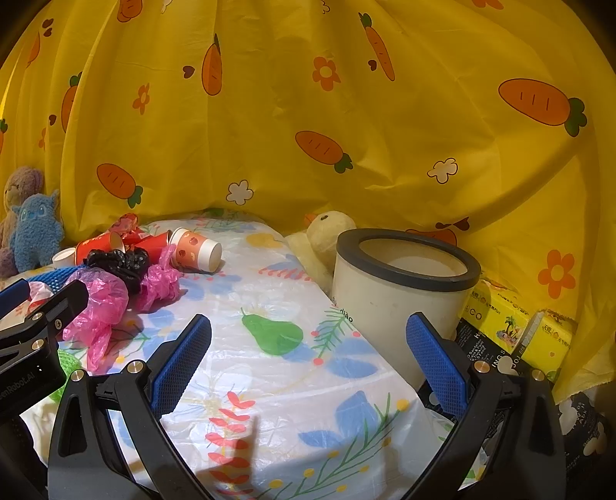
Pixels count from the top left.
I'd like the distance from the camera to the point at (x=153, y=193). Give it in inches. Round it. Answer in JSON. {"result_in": 19}
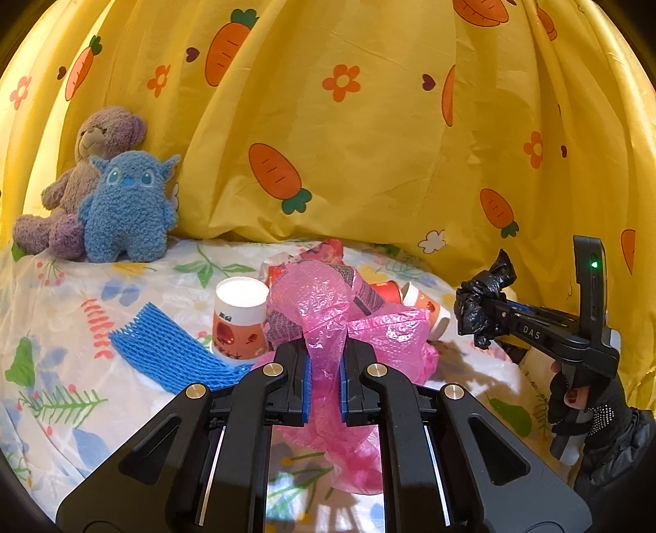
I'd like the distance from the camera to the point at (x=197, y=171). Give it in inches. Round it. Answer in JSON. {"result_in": 14}
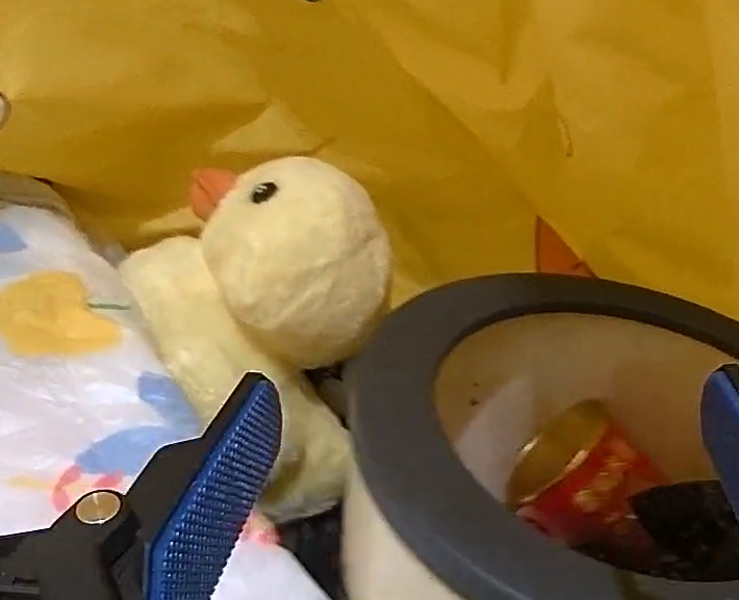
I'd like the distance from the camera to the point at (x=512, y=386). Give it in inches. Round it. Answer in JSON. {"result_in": 12}
